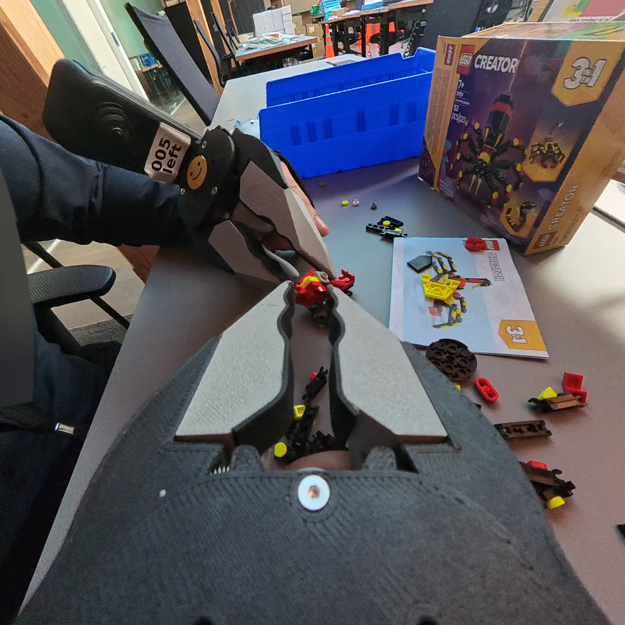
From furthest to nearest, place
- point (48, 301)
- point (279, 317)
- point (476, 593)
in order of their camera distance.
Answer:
point (48, 301) → point (279, 317) → point (476, 593)

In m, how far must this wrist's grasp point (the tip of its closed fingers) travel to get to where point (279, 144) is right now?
0.323

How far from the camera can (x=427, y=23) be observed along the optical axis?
1297mm

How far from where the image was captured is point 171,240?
331 millimetres

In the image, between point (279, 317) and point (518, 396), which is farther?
point (518, 396)

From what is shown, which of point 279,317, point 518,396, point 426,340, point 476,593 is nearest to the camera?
point 476,593

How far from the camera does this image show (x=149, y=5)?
178.72 inches

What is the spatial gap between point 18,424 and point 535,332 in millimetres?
422

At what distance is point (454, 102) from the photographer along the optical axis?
26.6 cm

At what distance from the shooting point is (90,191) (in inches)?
11.63

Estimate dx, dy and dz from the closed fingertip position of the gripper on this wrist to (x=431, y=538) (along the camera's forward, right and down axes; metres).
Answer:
(-0.109, 0.020, 0.052)

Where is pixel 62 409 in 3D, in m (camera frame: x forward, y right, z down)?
(0.274, -0.261, 0.101)

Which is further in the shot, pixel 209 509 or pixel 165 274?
pixel 165 274

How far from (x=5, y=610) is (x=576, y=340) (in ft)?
1.636

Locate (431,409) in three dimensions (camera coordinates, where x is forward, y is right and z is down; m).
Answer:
(0.070, 0.032, 0.026)

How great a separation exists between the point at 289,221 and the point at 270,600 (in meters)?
0.157

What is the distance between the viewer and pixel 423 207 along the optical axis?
31.8 centimetres

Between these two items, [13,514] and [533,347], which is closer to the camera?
[533,347]

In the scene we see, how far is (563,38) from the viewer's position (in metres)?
0.169

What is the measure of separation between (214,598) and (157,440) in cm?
3.5

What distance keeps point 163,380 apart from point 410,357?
204 millimetres

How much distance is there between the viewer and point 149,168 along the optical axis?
190mm

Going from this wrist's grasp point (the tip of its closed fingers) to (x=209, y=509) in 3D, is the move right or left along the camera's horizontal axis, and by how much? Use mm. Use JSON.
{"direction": "left", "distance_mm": 18}

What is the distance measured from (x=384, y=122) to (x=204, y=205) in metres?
0.311

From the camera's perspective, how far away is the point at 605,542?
0.119 m

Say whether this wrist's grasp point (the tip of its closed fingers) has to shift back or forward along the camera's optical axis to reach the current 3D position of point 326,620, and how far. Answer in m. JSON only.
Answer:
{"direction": "back", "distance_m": 0.116}

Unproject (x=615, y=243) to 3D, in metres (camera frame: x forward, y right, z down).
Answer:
(0.233, 0.269, -0.061)
